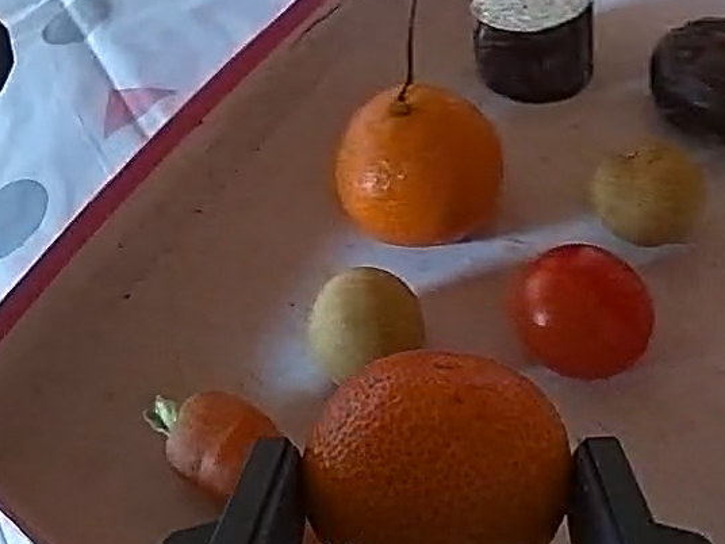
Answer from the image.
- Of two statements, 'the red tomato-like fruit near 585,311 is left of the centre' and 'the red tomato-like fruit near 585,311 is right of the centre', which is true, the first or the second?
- the second
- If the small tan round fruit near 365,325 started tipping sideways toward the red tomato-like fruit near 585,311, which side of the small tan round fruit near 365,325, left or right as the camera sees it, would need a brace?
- right
